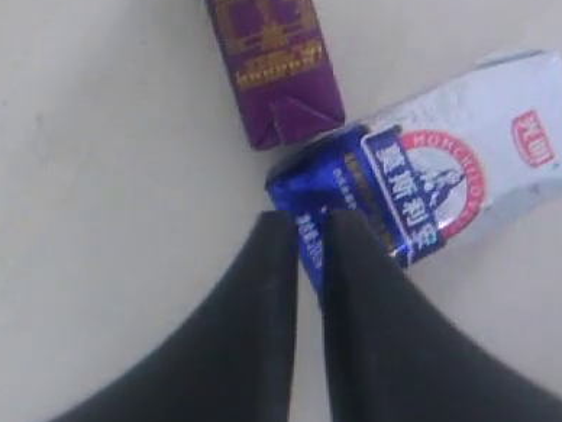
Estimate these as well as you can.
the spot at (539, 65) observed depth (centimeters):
21.6
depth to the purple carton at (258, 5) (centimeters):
20.7
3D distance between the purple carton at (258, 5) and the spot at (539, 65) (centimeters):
8.9
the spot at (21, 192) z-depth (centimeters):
27.4
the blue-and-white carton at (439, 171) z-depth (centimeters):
21.8
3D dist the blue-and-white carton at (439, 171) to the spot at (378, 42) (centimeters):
6.5
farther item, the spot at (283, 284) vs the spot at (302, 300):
spot at (302, 300)
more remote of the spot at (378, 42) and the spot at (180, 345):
spot at (378, 42)
